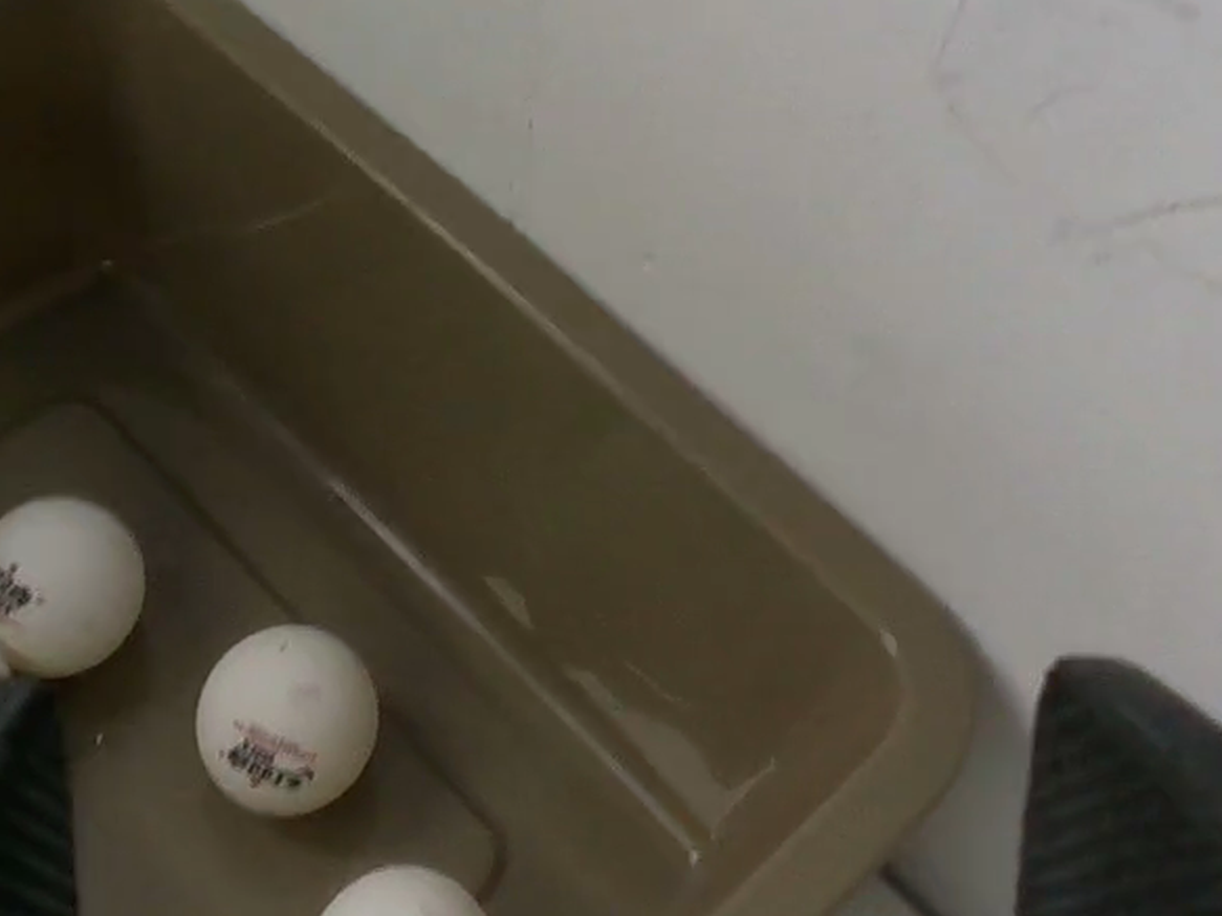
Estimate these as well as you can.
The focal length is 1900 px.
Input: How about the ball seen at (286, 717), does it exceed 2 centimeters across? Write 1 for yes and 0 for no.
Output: 1
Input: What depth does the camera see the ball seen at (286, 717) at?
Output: 405 millimeters.
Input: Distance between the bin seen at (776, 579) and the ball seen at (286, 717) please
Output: Somewhere around 108 millimeters.
